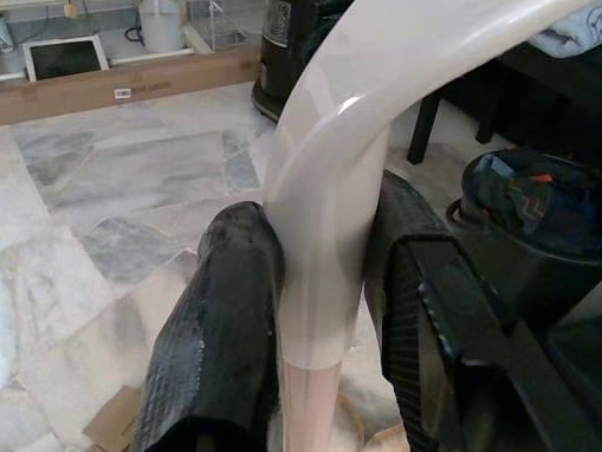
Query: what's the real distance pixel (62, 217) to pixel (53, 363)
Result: 42.8 cm
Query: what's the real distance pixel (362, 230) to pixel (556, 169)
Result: 97.9 cm
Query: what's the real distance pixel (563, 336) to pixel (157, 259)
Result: 81.8 cm
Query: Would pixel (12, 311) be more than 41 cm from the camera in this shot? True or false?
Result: True
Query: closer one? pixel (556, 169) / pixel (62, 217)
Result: Pixel (556, 169)
